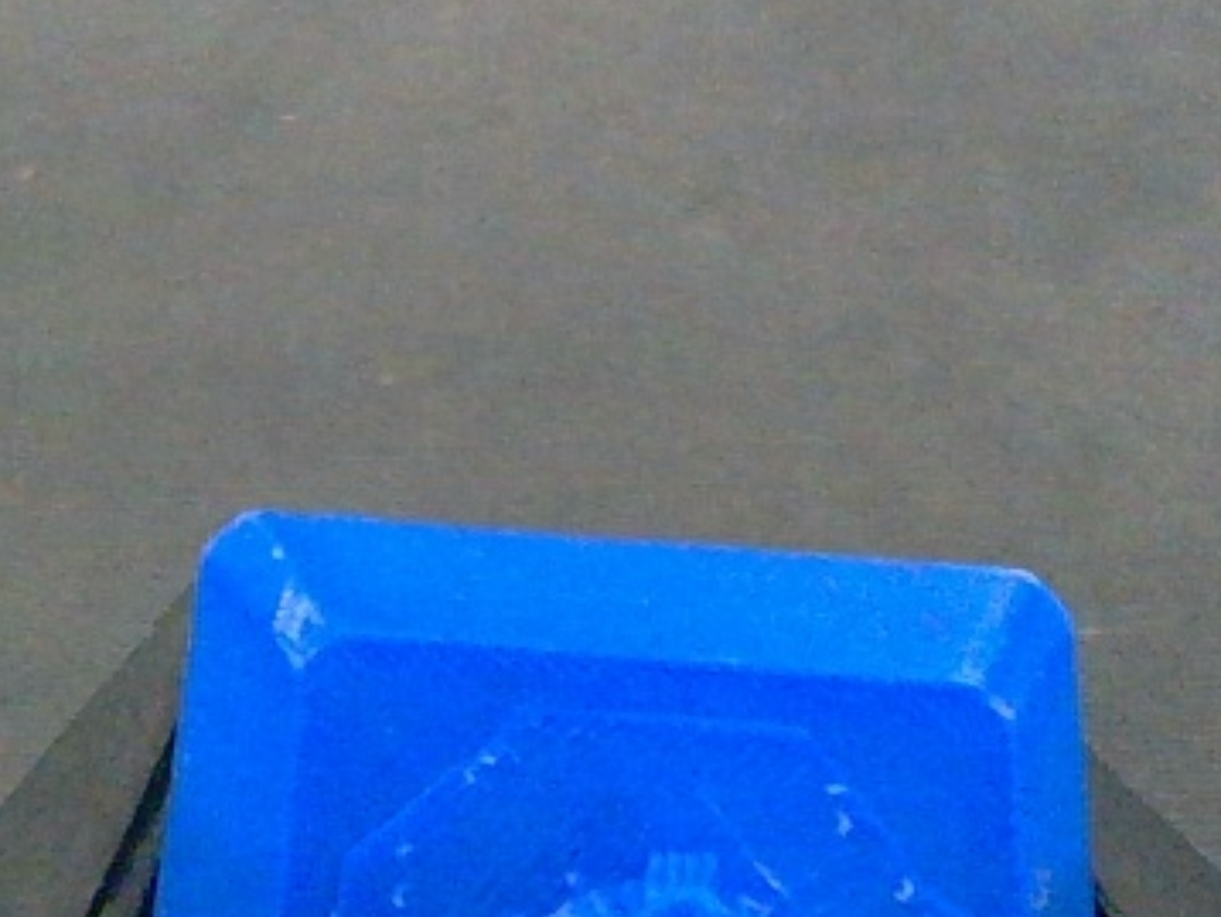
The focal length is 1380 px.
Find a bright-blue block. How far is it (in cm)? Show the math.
Position in the image: (642, 744)
Endpoints: (168, 790), (1086, 790)
Span in the image = 1086 - 168 = 918 px
Real span ≈ 4.5 cm
Distance = focal length * real span / span in the image = 1380 * 4.5 / 918 = 6.8 cm
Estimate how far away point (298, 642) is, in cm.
6.8
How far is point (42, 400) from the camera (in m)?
0.43
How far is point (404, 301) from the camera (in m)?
0.46
